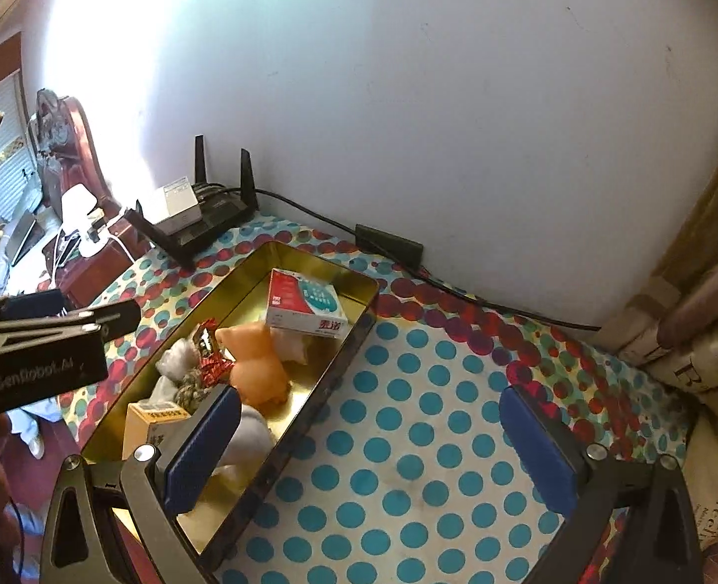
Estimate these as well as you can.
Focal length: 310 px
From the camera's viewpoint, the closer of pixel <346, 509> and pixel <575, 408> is pixel <346, 509>.
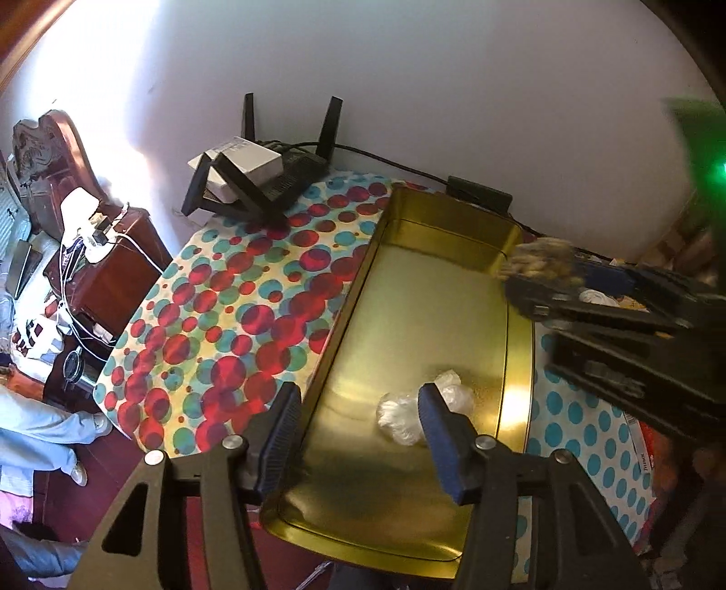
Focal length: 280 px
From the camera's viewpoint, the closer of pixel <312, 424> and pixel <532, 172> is pixel <312, 424>.
